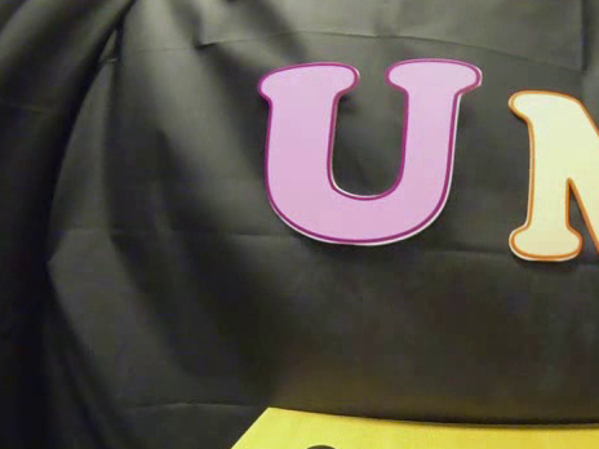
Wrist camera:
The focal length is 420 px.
Let me check the distance from the point at (212,413) to the point at (524,178). Answer in cm. Leave out the unit. 62.6
Which is more close to camera, the point at (266,130) or the point at (524,178)? point at (524,178)
Say the depth of the point at (212,413). Answer in cm. Leave out the unit. 61.6
From the camera, how far is the point at (440,141)? Answer in cm. Leave out the unit. 49.9
Compute the norm of the vector from the point at (536,165) to the point at (440,141). Answer in cm. Leave out the unit. 13.0
Depth reading at the point at (536,165)? Answer in cm. Leave out the unit. 46.8
how far away is the point at (580,35) from the camera in this shot
Answer in cm. Leave out the unit. 45.0
